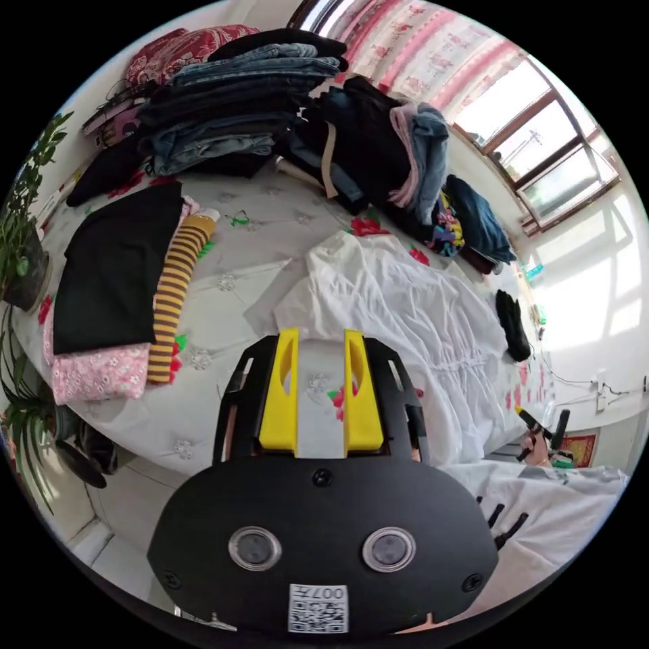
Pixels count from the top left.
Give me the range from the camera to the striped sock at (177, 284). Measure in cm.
21.1 cm.

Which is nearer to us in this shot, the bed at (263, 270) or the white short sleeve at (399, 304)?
The bed.

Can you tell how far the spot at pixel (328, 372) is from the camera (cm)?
29.4 cm.

